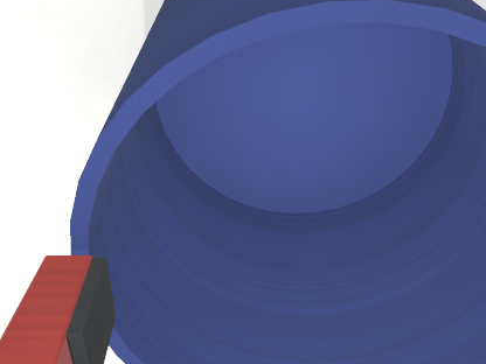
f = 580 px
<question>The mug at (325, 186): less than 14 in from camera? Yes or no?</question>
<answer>yes</answer>
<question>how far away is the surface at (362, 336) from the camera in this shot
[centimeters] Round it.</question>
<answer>Roughly 14 cm.</answer>
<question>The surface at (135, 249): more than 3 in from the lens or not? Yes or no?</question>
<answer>yes</answer>
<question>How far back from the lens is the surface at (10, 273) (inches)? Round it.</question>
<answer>Approximately 8 in.</answer>
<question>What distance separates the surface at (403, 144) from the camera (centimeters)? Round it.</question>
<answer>Around 18 cm.</answer>
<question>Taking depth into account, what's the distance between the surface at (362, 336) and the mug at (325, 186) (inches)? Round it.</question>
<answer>Estimated: 2 in.</answer>
